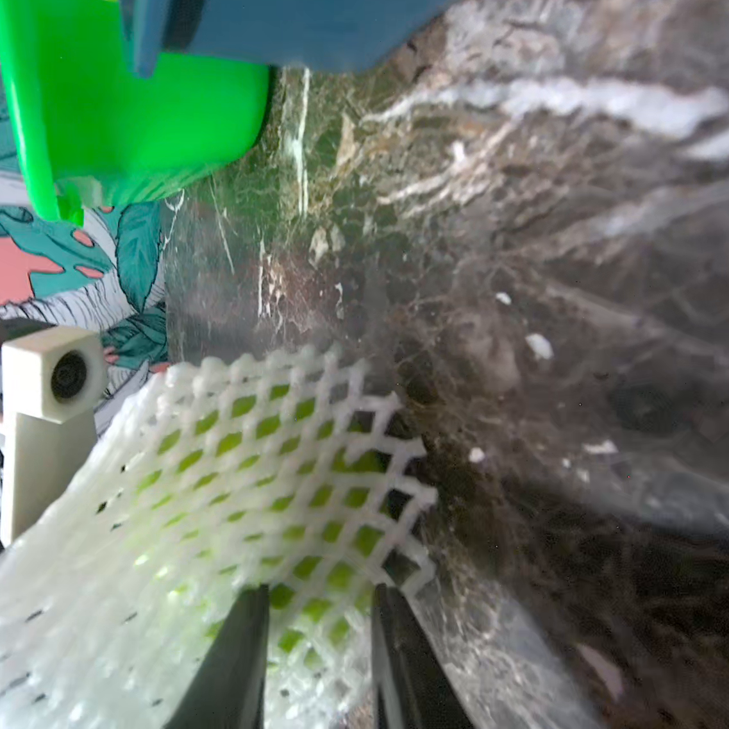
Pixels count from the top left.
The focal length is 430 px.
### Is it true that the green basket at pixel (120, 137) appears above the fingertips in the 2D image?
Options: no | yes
yes

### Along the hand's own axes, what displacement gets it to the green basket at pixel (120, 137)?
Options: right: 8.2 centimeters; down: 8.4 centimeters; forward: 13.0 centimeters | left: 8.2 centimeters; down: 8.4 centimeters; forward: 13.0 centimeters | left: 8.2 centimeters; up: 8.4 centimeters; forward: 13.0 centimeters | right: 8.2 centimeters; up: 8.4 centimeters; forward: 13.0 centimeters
left: 8.2 centimeters; up: 8.4 centimeters; forward: 13.0 centimeters

